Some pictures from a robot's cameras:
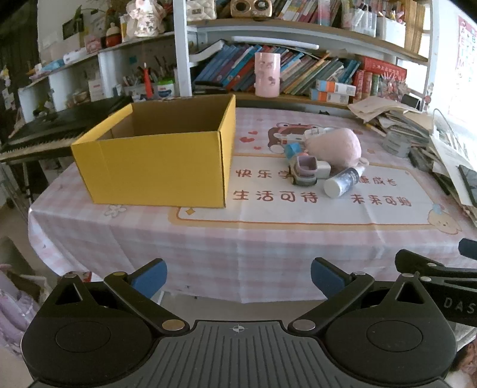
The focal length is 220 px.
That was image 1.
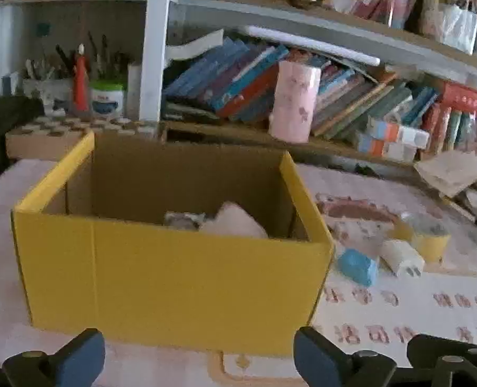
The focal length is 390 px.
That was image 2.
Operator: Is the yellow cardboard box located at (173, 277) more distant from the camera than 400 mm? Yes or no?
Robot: No
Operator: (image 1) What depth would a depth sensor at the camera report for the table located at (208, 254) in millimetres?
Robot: 303
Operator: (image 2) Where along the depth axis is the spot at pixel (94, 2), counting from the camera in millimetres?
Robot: 921
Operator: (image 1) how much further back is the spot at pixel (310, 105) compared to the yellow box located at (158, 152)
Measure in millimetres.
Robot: 490
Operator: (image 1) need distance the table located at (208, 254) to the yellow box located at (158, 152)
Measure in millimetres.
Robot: 153
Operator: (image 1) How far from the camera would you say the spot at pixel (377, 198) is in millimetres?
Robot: 346
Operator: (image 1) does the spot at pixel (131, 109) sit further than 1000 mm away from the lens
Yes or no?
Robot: No
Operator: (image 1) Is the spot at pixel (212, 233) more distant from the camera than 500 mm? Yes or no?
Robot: No
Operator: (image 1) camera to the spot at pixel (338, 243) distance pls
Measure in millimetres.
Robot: 272
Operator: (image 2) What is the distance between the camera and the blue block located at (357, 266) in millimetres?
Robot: 451
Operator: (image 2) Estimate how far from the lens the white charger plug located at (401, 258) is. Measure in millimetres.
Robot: 473
